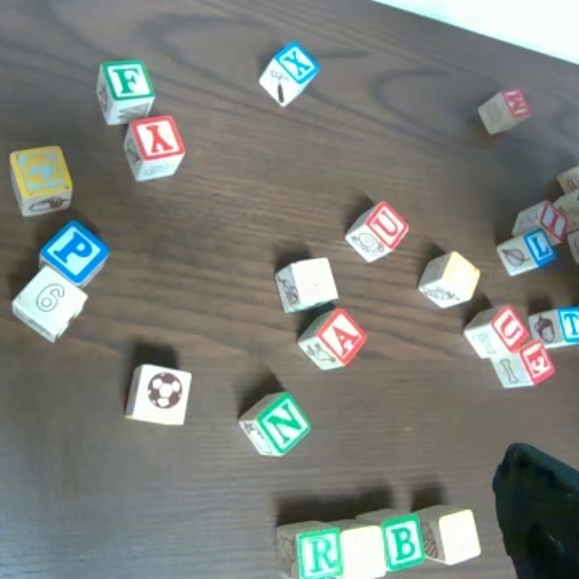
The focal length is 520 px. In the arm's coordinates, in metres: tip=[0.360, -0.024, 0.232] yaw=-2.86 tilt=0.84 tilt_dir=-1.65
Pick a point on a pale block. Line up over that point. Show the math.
Pale block: pixel (158, 396)
Going straight down, the gripper lands at: (85, 463)
Gap right in the image ≈ 0.034 m
Gap up in the image ≈ 0.038 m
Image right, in the arm's axes = (cos(yaw), sin(yaw)) = (cos(-2.86), sin(-2.86)) = (-0.961, -0.278)
Image up, in the arm's axes = (-sin(yaw), cos(yaw)) = (0.278, -0.961)
Move = gap right · image right + gap up · image up = 0.034 · (-0.961, -0.278) + 0.038 · (0.278, -0.961) = (-0.022, -0.046) m
Target = tip + move = (0.360, -0.024) + (-0.022, -0.046) = (0.338, -0.070) m
Distance to move = √((-0.022)² + (-0.046)²) = 0.051 m
Lined up before the move (within 0.02 m)? 0.051 ≥ 0.02, so no
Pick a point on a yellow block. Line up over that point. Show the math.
Yellow block: pixel (39, 171)
Going straight down, the gripper lands at: (85, 463)
Gap right in the image ≈ -0.048 m
Gap up in the image ≈ 0.166 m
Image right, in the arm's axes = (cos(yaw), sin(yaw)) = (cos(-2.86), sin(-2.86)) = (-0.961, -0.278)
Image up, in the arm's axes = (-sin(yaw), cos(yaw)) = (0.278, -0.961)
Move = gap right · image right + gap up · image up = -0.048 · (-0.961, -0.278) + 0.166 · (0.278, -0.961) = (0.092, -0.146) m
Target = tip + move = (0.360, -0.024) + (0.092, -0.146) = (0.452, -0.170) m
Distance to move = √(0.092² + (-0.146)²) = 0.173 m
Lined up before the move (within 0.02 m)? 0.173 ≥ 0.02, so no
